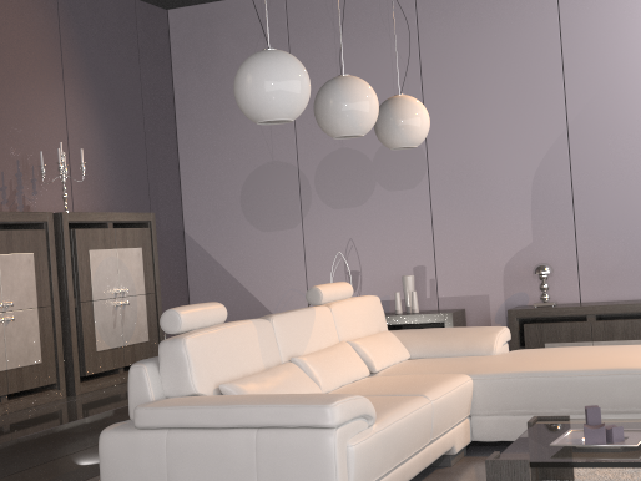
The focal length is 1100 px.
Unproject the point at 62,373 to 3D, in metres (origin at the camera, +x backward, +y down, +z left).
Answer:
(-6.33, 0.76, 1.48)

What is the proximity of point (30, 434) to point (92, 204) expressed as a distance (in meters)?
2.68

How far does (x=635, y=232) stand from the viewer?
7378 millimetres

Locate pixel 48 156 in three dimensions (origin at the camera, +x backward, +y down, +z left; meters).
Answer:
(-7.03, -0.53, 1.73)

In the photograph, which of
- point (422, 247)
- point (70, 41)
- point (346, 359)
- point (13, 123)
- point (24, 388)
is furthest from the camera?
point (422, 247)

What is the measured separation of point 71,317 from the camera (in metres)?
6.45

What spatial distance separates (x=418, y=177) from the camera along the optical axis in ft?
26.0

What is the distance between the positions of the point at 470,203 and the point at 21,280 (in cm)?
325

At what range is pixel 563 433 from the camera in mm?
4227

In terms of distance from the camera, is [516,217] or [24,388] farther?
[516,217]

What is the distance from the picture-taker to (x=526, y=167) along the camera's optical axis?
7633 mm

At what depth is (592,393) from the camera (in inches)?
202

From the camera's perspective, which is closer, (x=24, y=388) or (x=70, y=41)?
(x=24, y=388)

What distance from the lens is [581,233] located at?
7508 mm

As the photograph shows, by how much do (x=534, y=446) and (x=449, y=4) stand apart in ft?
14.8

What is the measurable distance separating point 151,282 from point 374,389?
2.78 meters

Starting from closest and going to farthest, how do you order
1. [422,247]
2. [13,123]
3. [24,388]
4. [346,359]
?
[346,359], [24,388], [13,123], [422,247]

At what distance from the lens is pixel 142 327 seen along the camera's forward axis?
23.5ft

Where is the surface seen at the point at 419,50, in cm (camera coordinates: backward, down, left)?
(-792, -136, -71)

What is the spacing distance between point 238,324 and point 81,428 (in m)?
1.28

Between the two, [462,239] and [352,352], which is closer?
[352,352]

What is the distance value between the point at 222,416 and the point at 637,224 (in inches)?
173

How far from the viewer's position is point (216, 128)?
850 cm
